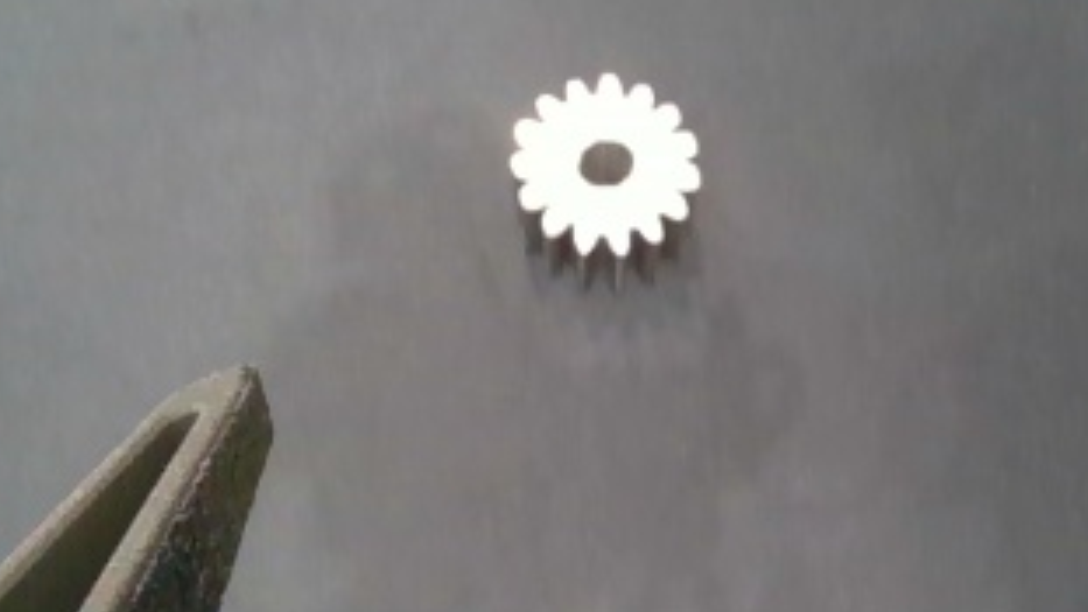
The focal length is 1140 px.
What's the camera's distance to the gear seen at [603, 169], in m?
about 0.315 metres
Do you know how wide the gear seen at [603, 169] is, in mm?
about 48 millimetres
